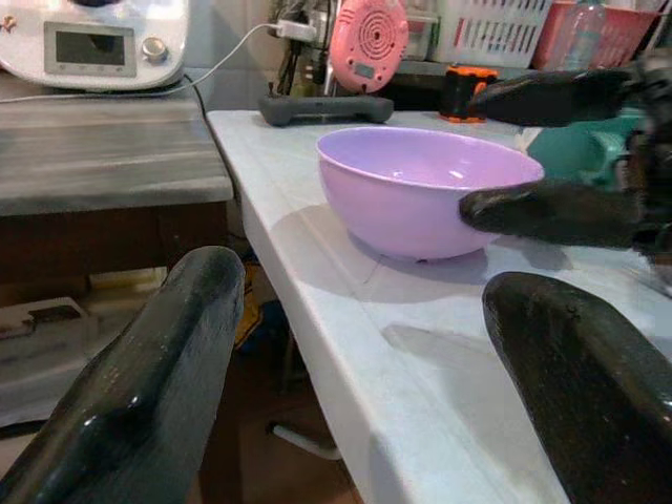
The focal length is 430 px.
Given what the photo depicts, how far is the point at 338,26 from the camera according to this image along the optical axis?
2.130 ft

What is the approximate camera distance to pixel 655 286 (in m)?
0.269

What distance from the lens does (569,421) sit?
2.78 inches

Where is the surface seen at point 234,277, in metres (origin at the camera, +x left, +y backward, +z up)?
(0.023, -0.093, -0.006)

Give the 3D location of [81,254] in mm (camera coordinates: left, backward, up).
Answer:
(234, -382, -5)

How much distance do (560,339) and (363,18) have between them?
685 mm

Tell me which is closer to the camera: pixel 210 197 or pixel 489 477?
pixel 489 477

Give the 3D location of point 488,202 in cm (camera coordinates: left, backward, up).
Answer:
(-6.4, -18.1, 2.0)

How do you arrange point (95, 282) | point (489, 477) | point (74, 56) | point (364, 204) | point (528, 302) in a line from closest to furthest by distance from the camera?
point (528, 302)
point (489, 477)
point (364, 204)
point (74, 56)
point (95, 282)

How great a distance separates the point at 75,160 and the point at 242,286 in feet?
1.291

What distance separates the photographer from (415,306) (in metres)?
0.231

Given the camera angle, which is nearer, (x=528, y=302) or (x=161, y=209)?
(x=528, y=302)

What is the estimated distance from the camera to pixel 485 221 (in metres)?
0.184

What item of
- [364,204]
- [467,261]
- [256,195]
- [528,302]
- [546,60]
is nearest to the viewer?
[528,302]

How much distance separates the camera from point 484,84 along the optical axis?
0.709m

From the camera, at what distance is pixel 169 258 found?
417mm

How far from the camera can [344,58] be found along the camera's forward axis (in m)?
0.659

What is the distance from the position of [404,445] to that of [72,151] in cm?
43.5

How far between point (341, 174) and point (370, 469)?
14.8 cm

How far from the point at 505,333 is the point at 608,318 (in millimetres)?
25

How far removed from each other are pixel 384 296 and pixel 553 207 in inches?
4.05

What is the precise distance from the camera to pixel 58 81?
62.1 centimetres

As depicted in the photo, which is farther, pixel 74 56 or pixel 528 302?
pixel 74 56
